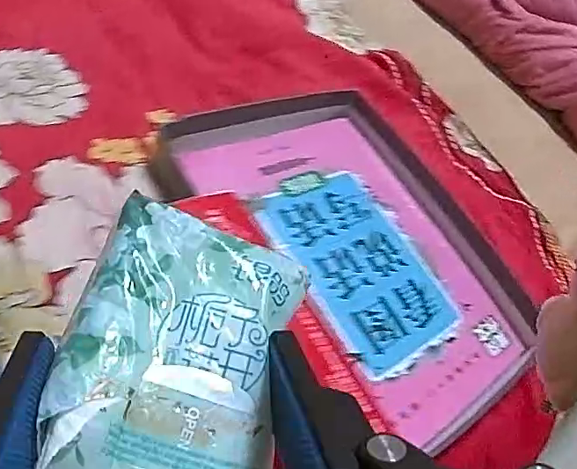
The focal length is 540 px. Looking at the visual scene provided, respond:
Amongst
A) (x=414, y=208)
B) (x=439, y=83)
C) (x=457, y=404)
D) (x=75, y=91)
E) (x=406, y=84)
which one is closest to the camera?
(x=457, y=404)

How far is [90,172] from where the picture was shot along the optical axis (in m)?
0.377

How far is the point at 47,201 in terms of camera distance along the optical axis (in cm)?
34.8

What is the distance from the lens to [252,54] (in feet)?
1.781

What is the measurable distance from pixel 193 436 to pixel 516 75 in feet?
2.646

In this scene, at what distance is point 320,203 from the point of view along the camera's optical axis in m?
0.449

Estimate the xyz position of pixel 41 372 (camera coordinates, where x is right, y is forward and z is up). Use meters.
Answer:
(-0.048, 0.098, -0.029)

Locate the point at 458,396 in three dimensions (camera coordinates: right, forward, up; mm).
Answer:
(134, 386, -121)

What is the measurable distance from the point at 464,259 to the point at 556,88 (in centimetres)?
41.7

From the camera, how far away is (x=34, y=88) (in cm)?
41.2

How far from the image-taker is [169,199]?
0.392 meters

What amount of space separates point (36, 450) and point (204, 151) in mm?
358

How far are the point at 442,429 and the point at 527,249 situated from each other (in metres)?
0.248

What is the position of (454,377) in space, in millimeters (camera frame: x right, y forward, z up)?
(131, 395, -108)

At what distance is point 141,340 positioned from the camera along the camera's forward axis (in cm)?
10.6

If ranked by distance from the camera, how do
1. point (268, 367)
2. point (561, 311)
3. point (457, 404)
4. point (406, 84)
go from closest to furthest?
point (268, 367)
point (561, 311)
point (457, 404)
point (406, 84)

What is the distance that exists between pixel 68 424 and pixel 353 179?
413mm

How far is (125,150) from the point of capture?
1.339ft

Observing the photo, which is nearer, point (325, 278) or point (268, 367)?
point (268, 367)

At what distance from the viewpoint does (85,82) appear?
44.0cm

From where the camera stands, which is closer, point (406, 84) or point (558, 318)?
point (558, 318)

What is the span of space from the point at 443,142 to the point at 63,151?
39.2 centimetres
